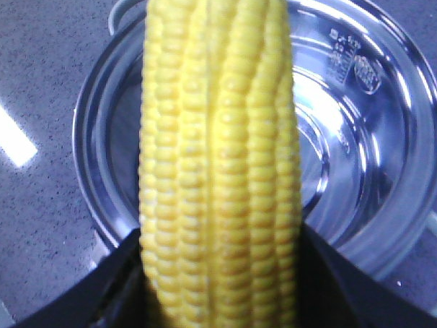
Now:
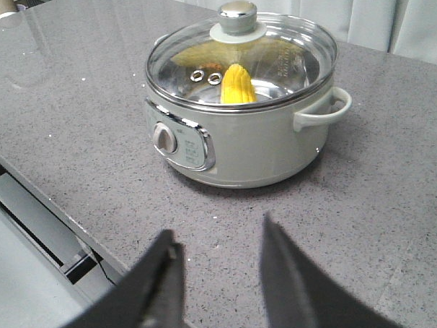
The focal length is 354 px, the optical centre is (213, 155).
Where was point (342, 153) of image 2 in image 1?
hidden
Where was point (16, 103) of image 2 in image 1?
out of view
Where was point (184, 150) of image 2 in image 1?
hidden
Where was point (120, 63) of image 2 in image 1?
out of view
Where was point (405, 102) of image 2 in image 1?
out of view
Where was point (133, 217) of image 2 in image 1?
hidden
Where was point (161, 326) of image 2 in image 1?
on the gripper
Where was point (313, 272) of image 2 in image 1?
on the gripper
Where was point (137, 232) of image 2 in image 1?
out of view
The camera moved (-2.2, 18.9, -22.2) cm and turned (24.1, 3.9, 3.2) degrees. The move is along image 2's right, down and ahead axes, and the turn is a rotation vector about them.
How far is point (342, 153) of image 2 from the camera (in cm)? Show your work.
Match in image 1: hidden, so can't triangulate
Estimated depth ≈ 50.4 cm
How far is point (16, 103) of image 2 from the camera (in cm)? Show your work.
Match in image 1: out of view, so can't triangulate
Estimated depth ≈ 66.9 cm
